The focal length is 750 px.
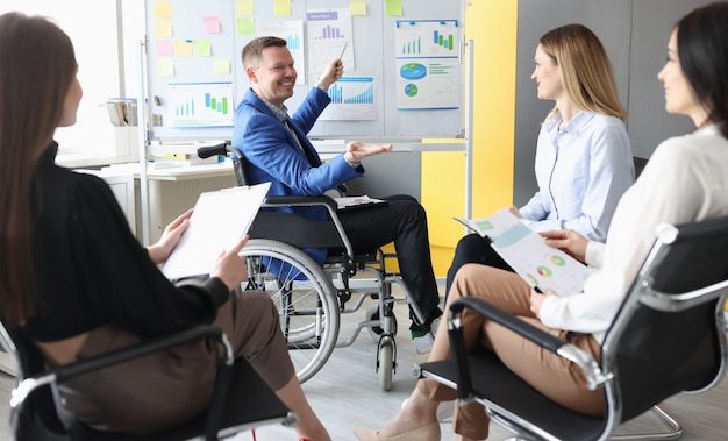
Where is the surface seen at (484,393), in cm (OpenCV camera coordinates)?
(24, 35, 149)

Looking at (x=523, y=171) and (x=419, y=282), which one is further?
(x=523, y=171)

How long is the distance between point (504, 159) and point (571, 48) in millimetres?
1364

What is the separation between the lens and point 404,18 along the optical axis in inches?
120

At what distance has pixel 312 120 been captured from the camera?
9.88 ft

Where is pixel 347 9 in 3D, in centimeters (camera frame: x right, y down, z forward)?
(-7, -87, 307)

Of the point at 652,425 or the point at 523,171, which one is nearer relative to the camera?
the point at 652,425

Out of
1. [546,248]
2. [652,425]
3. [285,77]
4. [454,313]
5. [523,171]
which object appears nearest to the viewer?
[454,313]

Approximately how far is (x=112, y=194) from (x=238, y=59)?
196 cm

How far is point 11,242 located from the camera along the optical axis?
1.19 metres

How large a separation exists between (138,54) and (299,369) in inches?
57.2

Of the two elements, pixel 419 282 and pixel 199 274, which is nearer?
pixel 199 274

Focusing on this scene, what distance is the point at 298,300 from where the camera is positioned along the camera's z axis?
2.72m

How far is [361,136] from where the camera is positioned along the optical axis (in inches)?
124

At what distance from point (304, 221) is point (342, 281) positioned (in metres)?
0.26

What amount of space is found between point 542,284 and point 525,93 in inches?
83.9

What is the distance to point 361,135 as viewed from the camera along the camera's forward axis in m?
3.14

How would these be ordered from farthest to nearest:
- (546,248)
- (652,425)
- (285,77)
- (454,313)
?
(285,77) → (652,425) → (546,248) → (454,313)

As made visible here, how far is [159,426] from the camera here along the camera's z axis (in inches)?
53.7

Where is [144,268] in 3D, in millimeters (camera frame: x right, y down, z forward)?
(-375, 82, 1275)

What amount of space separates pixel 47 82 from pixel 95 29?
3.39 meters

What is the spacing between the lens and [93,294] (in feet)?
4.12

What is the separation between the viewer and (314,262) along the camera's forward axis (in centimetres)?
247
